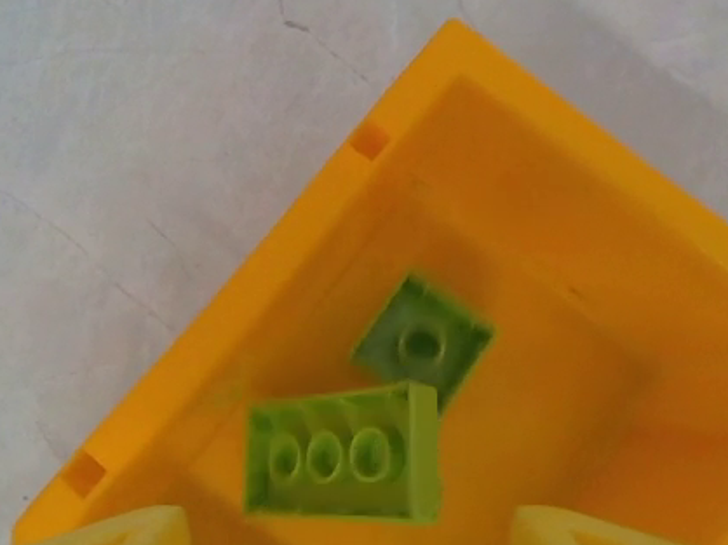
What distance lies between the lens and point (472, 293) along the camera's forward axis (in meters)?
0.216

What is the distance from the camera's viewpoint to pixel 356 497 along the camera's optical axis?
17.4 centimetres

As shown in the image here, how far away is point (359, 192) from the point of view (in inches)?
5.68

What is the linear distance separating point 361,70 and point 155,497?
0.150 meters

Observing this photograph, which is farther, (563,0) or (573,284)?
(563,0)

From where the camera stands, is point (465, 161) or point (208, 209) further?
point (208, 209)

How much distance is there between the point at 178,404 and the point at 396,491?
63 mm

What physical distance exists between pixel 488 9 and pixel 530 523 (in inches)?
7.88

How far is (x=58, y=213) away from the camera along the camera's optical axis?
218 mm

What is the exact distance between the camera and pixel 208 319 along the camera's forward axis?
0.137 meters

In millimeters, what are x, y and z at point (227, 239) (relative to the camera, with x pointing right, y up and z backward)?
(-44, 11, -220)

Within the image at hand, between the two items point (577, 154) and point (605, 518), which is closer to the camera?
point (577, 154)

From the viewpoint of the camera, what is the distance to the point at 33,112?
224mm

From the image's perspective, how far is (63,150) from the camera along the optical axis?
0.728ft

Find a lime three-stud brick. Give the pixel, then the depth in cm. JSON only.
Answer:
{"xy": [342, 457], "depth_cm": 17.5}

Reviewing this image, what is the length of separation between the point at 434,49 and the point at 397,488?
10.4cm

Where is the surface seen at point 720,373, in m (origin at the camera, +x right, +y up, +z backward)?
(0.092, -0.026, -0.178)

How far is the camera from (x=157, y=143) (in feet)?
0.736
